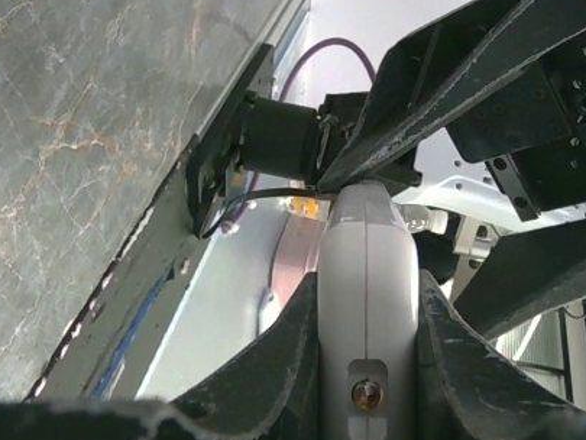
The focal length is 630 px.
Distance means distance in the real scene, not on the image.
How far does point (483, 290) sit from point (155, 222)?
236mm

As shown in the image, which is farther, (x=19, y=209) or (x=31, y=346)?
(x=31, y=346)

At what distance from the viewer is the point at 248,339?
845mm

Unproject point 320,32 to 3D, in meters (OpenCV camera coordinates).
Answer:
(0.036, -0.239, 0.790)

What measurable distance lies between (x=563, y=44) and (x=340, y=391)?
0.156m

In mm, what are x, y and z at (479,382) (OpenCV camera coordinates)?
(24, 21, 78)

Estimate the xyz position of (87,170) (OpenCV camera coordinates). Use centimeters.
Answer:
(-9.4, -2.4, 30.4)

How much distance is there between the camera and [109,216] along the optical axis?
33.7 centimetres

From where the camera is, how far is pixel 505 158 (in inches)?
9.60

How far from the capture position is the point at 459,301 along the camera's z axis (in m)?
0.231

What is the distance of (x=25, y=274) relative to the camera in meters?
0.271

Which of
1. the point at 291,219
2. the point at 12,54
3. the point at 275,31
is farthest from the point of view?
the point at 291,219

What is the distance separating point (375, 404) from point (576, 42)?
0.156m

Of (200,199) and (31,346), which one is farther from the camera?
(200,199)

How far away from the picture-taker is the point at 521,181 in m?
0.250

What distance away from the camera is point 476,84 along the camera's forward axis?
7.43 inches

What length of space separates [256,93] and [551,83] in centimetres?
34.5

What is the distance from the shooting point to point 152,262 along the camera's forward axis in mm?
416

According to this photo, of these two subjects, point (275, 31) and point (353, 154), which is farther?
point (275, 31)

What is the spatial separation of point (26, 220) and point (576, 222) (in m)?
0.216

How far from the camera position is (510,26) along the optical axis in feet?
0.606

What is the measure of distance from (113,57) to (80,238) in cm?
8.6

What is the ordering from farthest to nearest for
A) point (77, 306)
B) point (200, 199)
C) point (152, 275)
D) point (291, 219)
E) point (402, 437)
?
1. point (291, 219)
2. point (200, 199)
3. point (152, 275)
4. point (77, 306)
5. point (402, 437)
